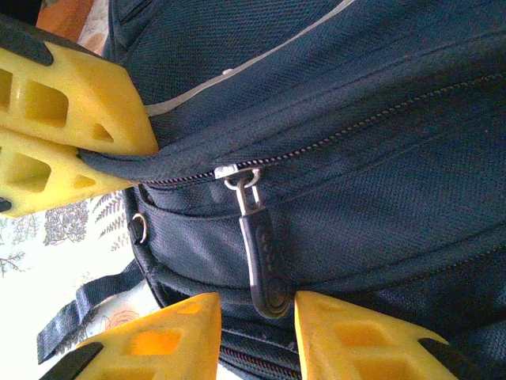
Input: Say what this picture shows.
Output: A close-up of a dark navy fabric bag with a zipper and a dark pull tab, with yellow gripper fingers at the edges of the view.
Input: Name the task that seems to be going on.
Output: Working the zipper on a bag
Input: how far are the fingertips from the slider @ column 229, row 171, in cm? Just the number.
Output: 4.3
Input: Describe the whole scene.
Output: A navy blue fabric bag with zippers fills most of the view, and a metal zipper slider with a dark pull tab hangs near the middle. Yellow gripper fingers with cut-out openings come in from the left and the bottom. Under the bag, on the left, is a pale surface printed with plant-like patterns, and a loose dark strap lies across it.
